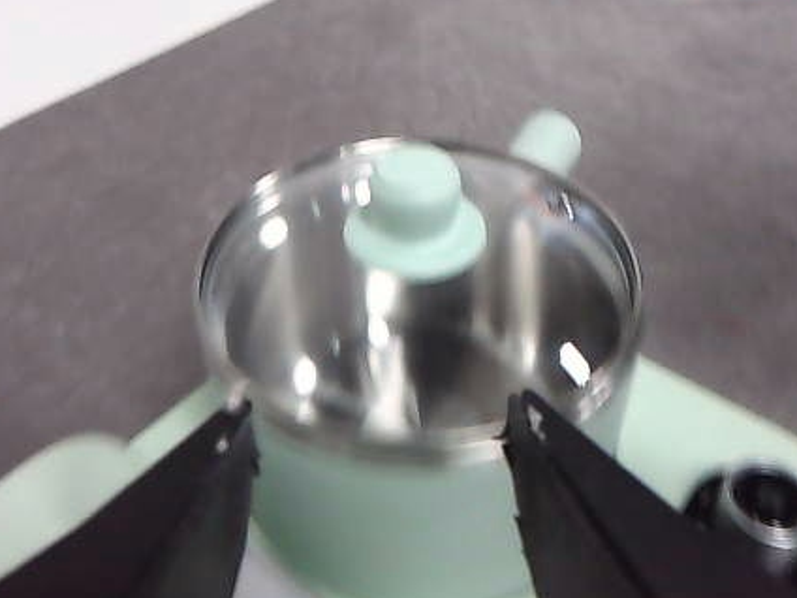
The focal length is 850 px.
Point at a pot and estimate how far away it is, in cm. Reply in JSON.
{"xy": [414, 346], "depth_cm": 34.1}
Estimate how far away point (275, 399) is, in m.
0.27
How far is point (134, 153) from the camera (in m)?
0.64
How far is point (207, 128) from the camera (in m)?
0.67
